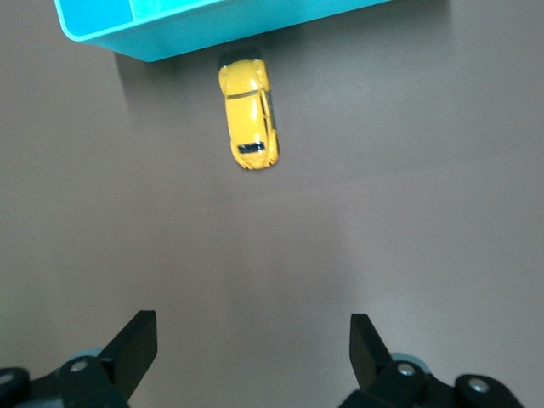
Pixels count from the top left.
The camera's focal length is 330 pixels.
**width check, the yellow beetle car vs 1.1 inches: is it wider**
yes

**What is the length of the yellow beetle car at its widest or tallest, whichever is longer? Roughly is fine.**
approx. 4 inches

**Farther one, the yellow beetle car or the turquoise bin?**
the yellow beetle car

